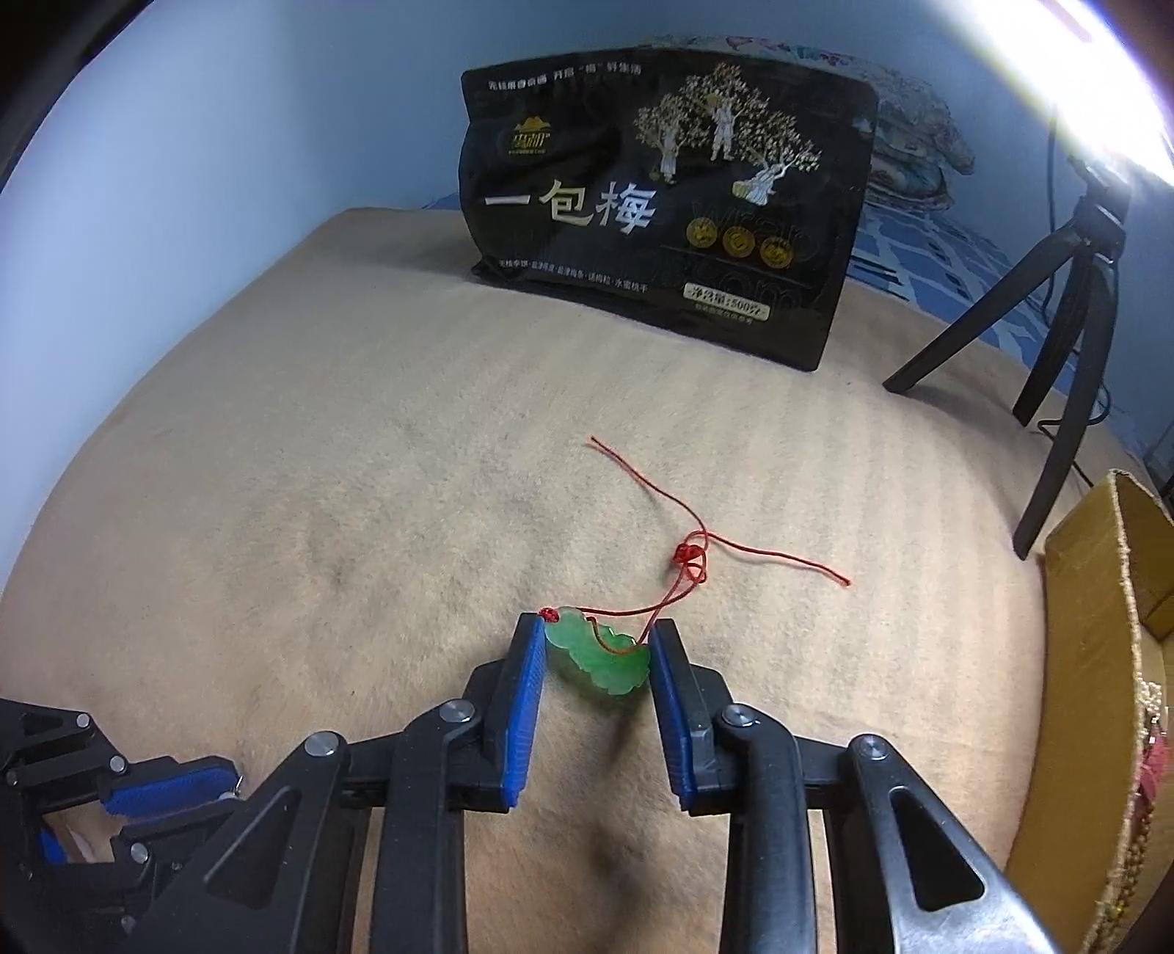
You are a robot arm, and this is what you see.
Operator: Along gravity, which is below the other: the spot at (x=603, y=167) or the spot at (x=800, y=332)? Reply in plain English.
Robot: The spot at (x=800, y=332) is lower.
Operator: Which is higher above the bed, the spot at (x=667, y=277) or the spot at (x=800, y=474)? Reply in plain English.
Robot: The spot at (x=667, y=277) is higher.
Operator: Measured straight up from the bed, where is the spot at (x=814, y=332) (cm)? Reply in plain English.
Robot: It's 2.1 cm up.
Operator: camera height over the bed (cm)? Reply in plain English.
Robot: It's 13.0 cm up.
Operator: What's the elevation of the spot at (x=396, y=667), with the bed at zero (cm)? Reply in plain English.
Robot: It's 0.0 cm up.
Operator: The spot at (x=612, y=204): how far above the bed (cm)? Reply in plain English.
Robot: It's 6.0 cm up.
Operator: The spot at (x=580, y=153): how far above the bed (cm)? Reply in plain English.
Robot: It's 8.9 cm up.
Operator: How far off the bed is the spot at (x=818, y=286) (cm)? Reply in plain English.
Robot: Its height is 4.5 cm.
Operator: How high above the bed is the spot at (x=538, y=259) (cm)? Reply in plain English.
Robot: Its height is 1.9 cm.
